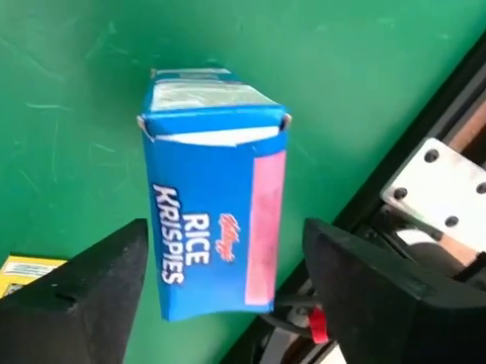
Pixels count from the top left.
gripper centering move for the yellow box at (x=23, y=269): left: 13.5 cm, down: 8.3 cm
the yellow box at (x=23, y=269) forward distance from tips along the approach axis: 9.6 cm
